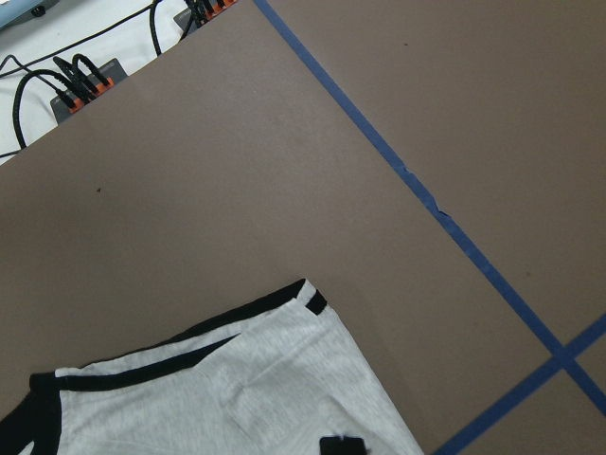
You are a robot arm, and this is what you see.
Looking at this photo, what's the depth of the spot at <296, 335>? Give it in cm. Round it. Number only.
32
I need the actual distance from the spot at <377, 178> to the spot at <555, 412>, not the on-screen one. Give it in cm. Round it. Number only.
21
depth of the spot at <488, 53>
Give it in cm. Round it. Number only.
37
I'd like the distance from the camera to the spot at <6, 290>. Give it in cm. Round it. Number only.
36
